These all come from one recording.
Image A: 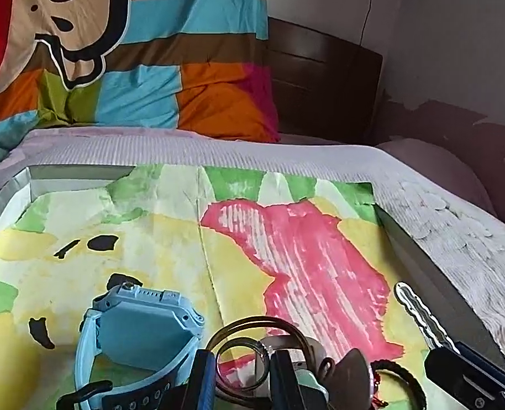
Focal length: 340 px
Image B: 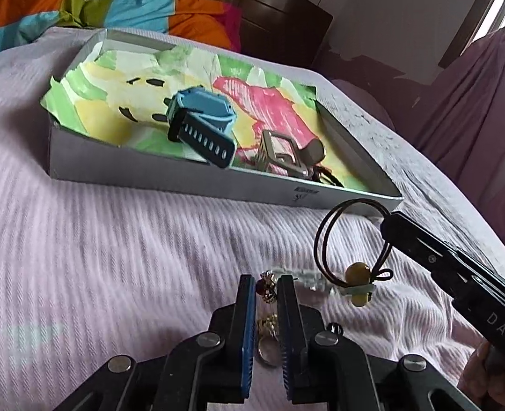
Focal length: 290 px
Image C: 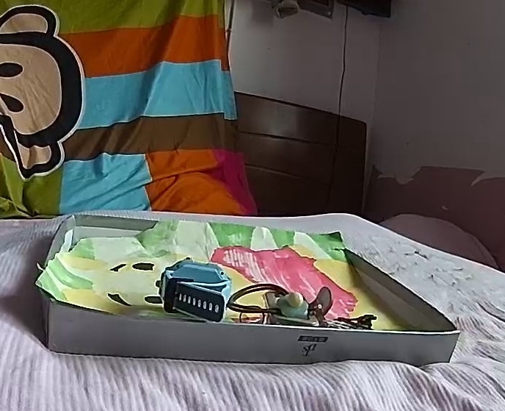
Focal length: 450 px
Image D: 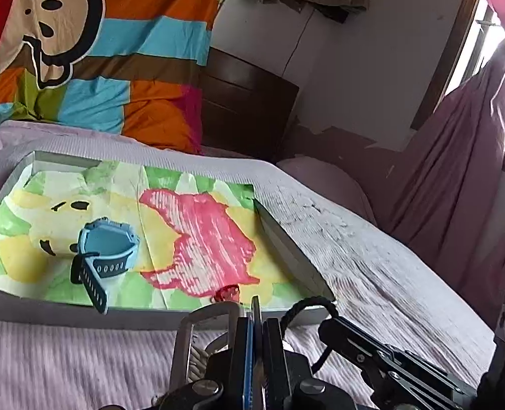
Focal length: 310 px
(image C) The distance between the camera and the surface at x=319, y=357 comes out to 31.6cm.
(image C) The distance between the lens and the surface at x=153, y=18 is 163.7cm.
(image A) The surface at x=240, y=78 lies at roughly 127.1cm from the camera.
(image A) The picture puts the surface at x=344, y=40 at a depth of 150.8cm.
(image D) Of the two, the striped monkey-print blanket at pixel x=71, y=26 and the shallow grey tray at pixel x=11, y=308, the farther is the striped monkey-print blanket.
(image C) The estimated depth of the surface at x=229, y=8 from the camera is 184.8cm.
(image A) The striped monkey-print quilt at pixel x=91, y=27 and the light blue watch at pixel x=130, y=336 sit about 131.8cm from each other.
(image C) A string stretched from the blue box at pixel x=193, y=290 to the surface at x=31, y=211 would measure 110.7cm.
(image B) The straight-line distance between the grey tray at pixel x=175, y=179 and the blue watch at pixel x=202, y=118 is 4.6cm.
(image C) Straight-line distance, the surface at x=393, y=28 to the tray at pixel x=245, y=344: 204.1cm.
